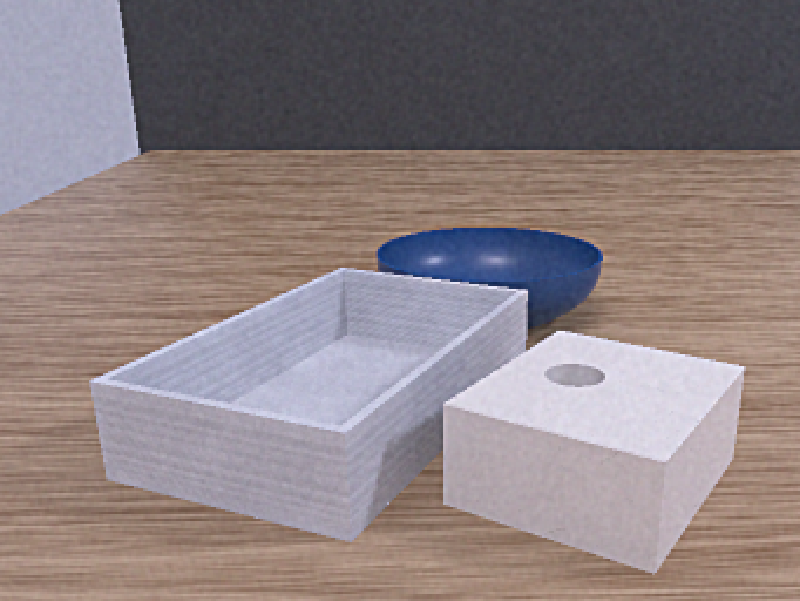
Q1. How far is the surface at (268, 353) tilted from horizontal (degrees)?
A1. around 90 deg

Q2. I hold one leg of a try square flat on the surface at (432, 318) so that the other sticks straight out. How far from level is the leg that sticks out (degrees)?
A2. around 0 deg

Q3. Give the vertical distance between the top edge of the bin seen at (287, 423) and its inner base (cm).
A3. around 3 cm

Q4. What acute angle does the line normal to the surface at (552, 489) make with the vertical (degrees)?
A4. around 90 deg

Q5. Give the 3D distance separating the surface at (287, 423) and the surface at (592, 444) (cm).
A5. around 8 cm

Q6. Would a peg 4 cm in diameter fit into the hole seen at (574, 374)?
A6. no

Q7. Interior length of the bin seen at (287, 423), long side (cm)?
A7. around 13 cm

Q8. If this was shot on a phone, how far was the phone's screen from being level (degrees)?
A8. around 73 deg

